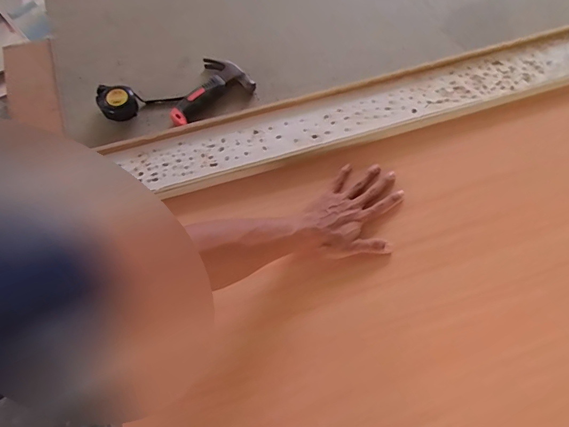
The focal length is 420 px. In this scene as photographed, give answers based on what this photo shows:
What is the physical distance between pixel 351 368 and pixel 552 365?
0.287 meters

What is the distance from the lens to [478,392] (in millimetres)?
577

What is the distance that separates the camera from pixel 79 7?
0.827 meters

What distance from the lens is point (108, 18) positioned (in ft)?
2.721

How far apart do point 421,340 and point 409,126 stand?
1.182 feet

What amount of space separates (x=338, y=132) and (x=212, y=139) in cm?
21.4

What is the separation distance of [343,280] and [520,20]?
652 mm

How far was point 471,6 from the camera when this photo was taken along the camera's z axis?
2.763 ft

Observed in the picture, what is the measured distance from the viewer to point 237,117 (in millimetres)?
712

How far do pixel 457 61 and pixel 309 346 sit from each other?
0.573 m

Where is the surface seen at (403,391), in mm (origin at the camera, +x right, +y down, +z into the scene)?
(166, 248, 578)

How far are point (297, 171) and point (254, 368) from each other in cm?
31.5

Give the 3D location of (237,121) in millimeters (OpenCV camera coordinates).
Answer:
(-81, -158, 713)

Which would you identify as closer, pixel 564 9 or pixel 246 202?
pixel 246 202

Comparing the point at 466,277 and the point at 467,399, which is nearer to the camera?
the point at 467,399

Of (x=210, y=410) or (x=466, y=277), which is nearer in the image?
(x=210, y=410)

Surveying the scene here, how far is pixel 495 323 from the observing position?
0.619m

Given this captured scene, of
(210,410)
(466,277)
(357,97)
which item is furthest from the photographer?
(357,97)

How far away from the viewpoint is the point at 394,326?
2.009 ft

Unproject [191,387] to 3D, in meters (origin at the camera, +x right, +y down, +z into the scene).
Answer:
(-0.130, 0.243, 0.581)

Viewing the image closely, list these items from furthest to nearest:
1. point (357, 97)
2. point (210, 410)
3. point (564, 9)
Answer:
point (564, 9), point (357, 97), point (210, 410)

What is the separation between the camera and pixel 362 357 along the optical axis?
59.8 centimetres

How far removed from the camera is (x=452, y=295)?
0.634 m
